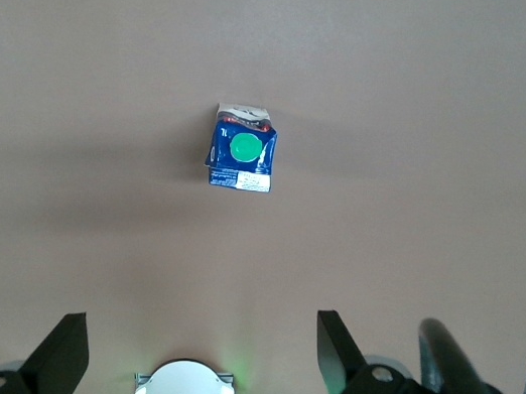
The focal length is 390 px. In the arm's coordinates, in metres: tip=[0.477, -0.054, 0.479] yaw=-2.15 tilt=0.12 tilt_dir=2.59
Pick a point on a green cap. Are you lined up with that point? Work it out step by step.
Green cap: pixel (247, 146)
Going straight down, the gripper lands at: (214, 170)
Gap right in the picture ≈ 0.036 m
Gap up in the picture ≈ 0.027 m
Picture right, in the arm's axes = (cos(yaw), sin(yaw)) = (cos(-2.15), sin(-2.15)) = (-0.547, -0.837)
Picture up, in the arm's axes = (-sin(yaw), cos(yaw)) = (0.837, -0.547)
Move = gap right × picture right + gap up × picture up = 0.036 × (-0.547, -0.837) + 0.027 × (0.837, -0.547) = (0.003, -0.045) m
New position = tip + move = (0.477, -0.054) + (0.003, -0.045) = (0.480, -0.099) m
Distance to move = √(0.003² + (-0.045)²) = 0.045 m
Lined up (within 0.02 m)? 0.045 ≥ 0.02, so no
